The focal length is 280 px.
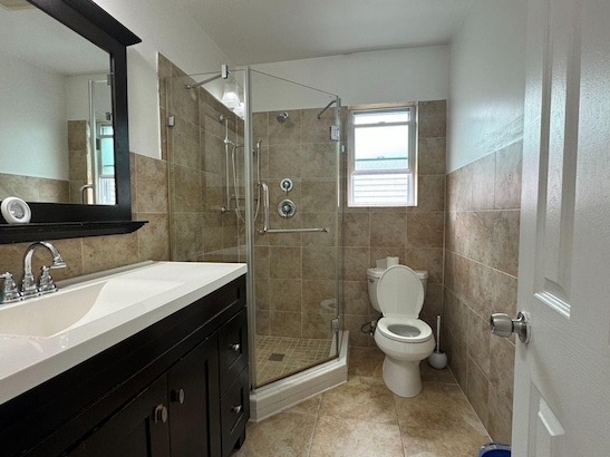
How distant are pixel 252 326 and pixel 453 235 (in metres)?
1.59

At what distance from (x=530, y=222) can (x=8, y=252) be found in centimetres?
149

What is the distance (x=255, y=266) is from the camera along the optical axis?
1967mm

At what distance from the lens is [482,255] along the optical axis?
1.58m

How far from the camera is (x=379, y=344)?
1.86 metres

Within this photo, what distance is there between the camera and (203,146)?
1936 millimetres

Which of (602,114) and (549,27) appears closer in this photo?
(602,114)

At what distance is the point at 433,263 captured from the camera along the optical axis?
232 centimetres

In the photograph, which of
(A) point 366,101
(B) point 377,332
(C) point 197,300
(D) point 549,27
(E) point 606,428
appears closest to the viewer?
(E) point 606,428

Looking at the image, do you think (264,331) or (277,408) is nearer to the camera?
(277,408)

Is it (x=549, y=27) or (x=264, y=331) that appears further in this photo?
(x=264, y=331)

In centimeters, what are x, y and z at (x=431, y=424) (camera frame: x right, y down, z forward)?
(72, 112, 158)

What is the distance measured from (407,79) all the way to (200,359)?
246 cm

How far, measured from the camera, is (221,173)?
6.66 feet

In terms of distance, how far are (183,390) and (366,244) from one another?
1.81m

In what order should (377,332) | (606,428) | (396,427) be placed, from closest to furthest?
(606,428), (396,427), (377,332)

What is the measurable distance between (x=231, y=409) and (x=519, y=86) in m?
1.96

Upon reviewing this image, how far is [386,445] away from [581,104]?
166 cm

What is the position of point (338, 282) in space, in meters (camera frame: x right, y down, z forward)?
(0.29, 0.47, 2.40)

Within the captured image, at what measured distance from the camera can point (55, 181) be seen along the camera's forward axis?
1.08 metres

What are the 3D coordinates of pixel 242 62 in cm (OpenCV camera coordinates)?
(-55, -147, 252)

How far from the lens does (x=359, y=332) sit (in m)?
2.46

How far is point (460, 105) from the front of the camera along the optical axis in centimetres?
198
